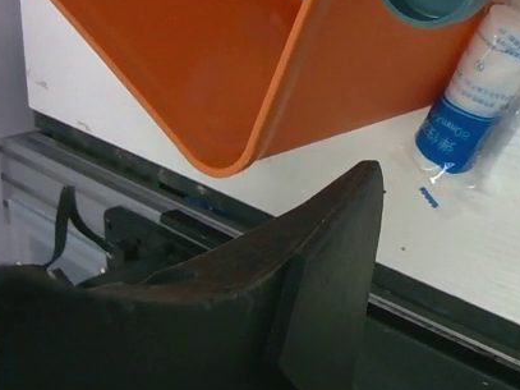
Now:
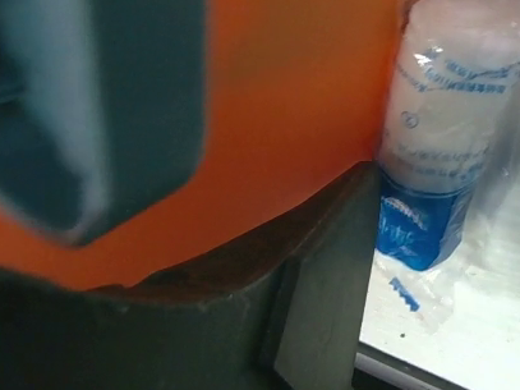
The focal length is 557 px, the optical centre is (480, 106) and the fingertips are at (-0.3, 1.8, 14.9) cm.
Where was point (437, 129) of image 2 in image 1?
[491, 75]
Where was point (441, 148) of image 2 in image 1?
[490, 87]
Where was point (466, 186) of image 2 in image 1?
[497, 116]
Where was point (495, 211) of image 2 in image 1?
[503, 147]
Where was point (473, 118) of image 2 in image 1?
[512, 73]
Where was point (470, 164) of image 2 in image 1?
[502, 103]
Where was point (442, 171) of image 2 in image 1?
[486, 103]
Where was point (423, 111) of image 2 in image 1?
[488, 62]
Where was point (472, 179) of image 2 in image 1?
[500, 113]
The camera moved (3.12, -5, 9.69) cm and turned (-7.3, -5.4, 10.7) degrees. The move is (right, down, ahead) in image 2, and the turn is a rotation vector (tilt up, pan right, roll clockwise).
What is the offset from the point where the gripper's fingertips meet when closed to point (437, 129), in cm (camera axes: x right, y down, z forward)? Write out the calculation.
Match in image 1: (491, 75)
Lens distortion: small
Corrected for the turn = (491, 75) rotated by (7.3, 5.4, -10.7) degrees = (531, -4)
Parallax in y = -4 - 129 = -133 px
Pixels from centre = -4 - 106 = -110 px
Depth = (focal length * move down - pixels from centre * move ahead) / parallax = (557 * (-5) - (-110) * 9.69) / (-133) = (-2785 - (-1065.9)) / (-133) = -1719.1 / (-133) = 12.9 cm
Right of the camera = (x - centre x) * depth / focal length = (437 - 480) * 12.9 / 557 = -1.0 cm
Down from the camera = (y - centre y) * depth / focal length = (129 - 106) * 12.9 / 557 = 0.5 cm
Offset = (right, down, depth) - fingertips = (-1.0, 0.5, 12.9) - (-0.3, 1.8, 14.9) = (-0.7, -1.3, -2.0) cm
Between the fingers? no
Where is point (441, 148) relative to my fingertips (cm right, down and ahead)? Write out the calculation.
Match in image 1: (490, 87)
Lens distortion: small
Corrected for the turn = (490, 87) rotated by (7.3, 5.4, -10.7) degrees = (533, 9)
Parallax in y = 9 - 148 = -139 px
Pixels from centre = 9 - 106 = -97 px
Depth = (focal length * move down - pixels from centre * move ahead) / parallax = (557 * (-5) - (-97) * 9.69) / (-139) = (-2785 - (-939.93)) / (-139) = -1845.07 / (-139) = 13.3 cm
Right of the camera = (x - centre x) * depth / focal length = (441 - 480) * 13.3 / 557 = -0.9 cm
Down from the camera = (y - centre y) * depth / focal length = (148 - 106) * 13.3 / 557 = 1.0 cm
Offset = (right, down, depth) - fingertips = (-0.9, 1.0, 13.3) - (-0.3, 1.8, 14.9) = (-0.6, -0.8, -1.6) cm
Between the fingers? no
